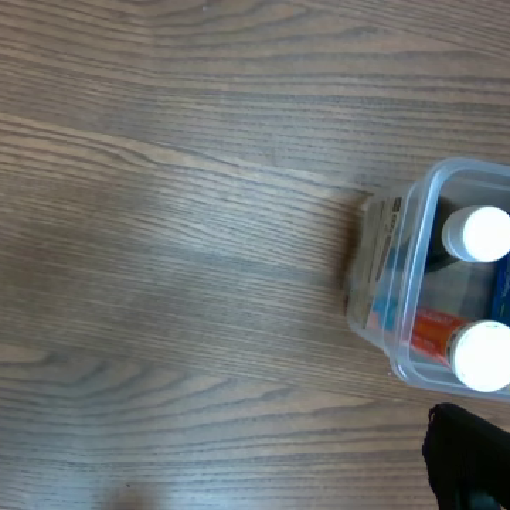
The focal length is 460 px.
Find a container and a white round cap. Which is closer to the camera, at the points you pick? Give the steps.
Container: at (393, 289), depth ≈ 26.5 cm
White round cap: at (488, 352), depth ≈ 21.7 cm
Compare the depths: 21.7 < 26.5
Answer: white round cap
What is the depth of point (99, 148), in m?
0.326
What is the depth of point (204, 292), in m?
0.341
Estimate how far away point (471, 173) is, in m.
0.259
